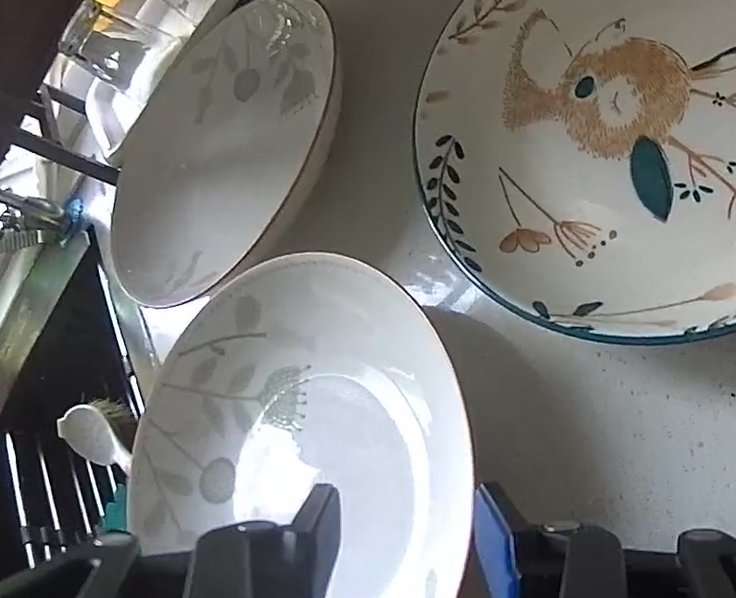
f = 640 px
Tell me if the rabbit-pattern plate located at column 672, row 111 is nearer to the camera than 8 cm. no
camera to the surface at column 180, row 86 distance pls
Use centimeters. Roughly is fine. about 38 cm
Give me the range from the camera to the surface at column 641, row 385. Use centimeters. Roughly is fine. about 18 cm
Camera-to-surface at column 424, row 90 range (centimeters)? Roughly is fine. about 24 cm
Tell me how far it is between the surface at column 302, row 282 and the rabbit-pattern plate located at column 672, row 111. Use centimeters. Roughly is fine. about 15 cm
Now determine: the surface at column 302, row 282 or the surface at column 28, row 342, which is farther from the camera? the surface at column 28, row 342
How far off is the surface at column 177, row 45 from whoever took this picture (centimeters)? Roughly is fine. about 46 cm
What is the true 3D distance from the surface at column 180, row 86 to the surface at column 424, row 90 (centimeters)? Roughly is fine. about 21 cm
